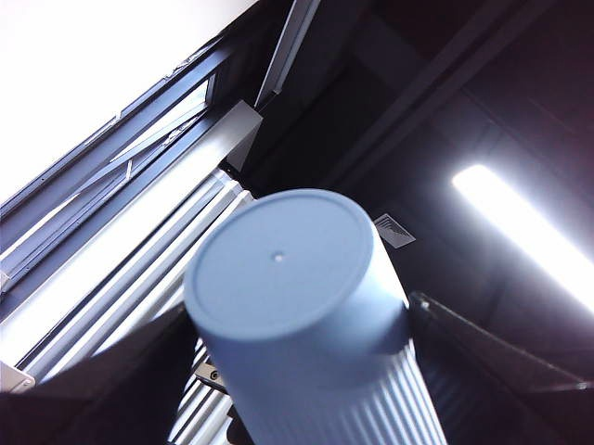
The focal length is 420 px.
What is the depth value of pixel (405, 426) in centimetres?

Around 11.8 cm.

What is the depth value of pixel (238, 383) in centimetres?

Around 10.9 cm.

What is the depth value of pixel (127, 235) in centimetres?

Around 274.7 cm.

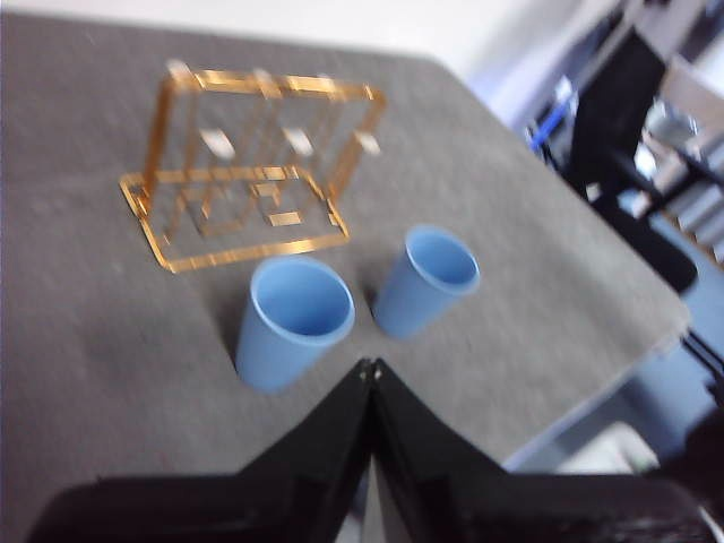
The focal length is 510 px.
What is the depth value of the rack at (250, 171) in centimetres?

Around 63.5 cm.

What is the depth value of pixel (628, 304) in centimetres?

Around 80.6 cm.

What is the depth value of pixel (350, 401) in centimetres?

Around 10.5 cm.

